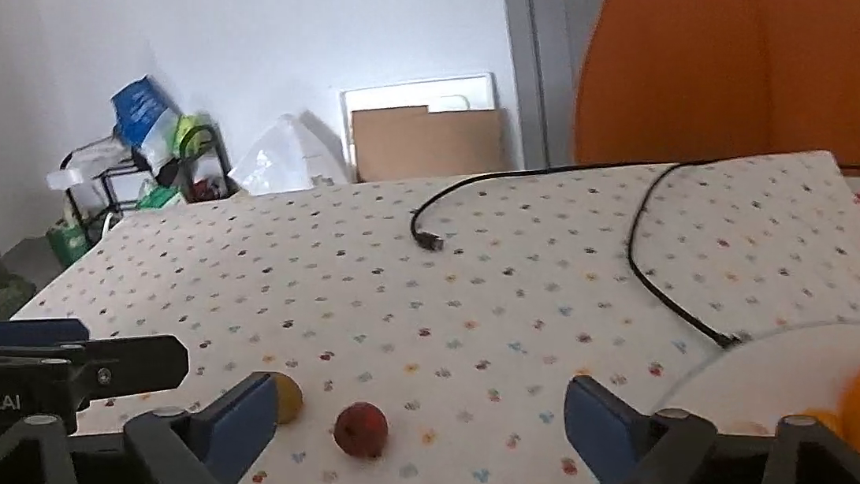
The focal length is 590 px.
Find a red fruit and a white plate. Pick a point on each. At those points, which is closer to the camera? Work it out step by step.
Red fruit: pixel (362, 429), depth ≈ 24.5 cm
White plate: pixel (758, 352), depth ≈ 21.1 cm
Comparison: 21.1 < 24.5
Closer: white plate
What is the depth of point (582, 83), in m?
0.568
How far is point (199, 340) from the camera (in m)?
0.351
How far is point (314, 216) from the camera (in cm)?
48.1
